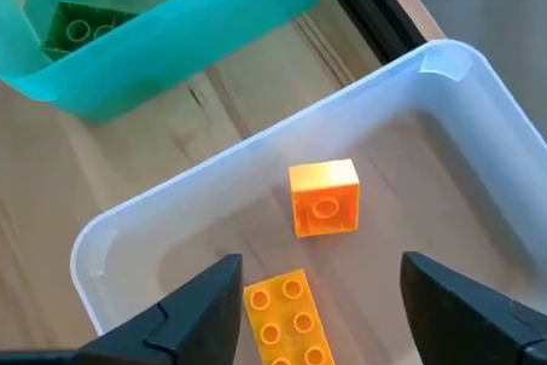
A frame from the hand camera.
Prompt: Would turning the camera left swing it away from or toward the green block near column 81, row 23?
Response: toward

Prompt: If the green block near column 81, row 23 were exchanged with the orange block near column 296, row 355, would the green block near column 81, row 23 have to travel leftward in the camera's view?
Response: no

